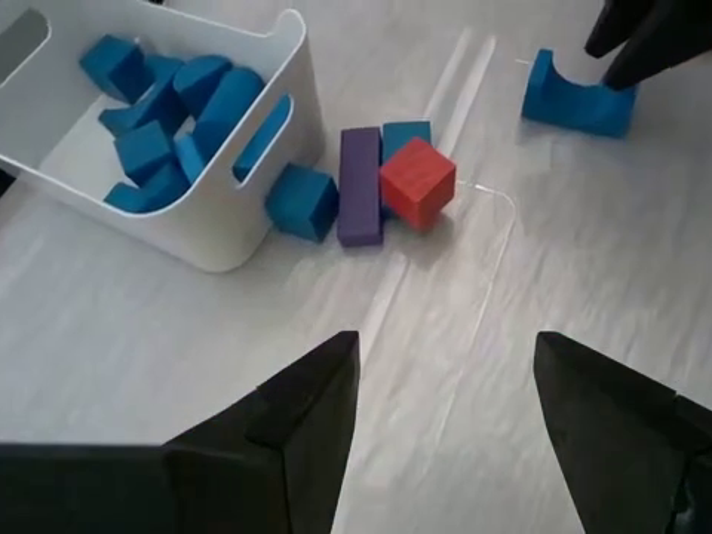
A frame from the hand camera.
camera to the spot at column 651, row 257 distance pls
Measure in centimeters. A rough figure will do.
25 centimeters
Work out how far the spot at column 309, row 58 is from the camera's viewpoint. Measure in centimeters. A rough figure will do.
26 centimeters
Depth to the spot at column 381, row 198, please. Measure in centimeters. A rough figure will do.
28 centimeters
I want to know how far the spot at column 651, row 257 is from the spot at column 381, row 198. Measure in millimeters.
153 millimeters
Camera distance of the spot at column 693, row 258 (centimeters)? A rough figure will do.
25 centimeters
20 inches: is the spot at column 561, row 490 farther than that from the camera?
no
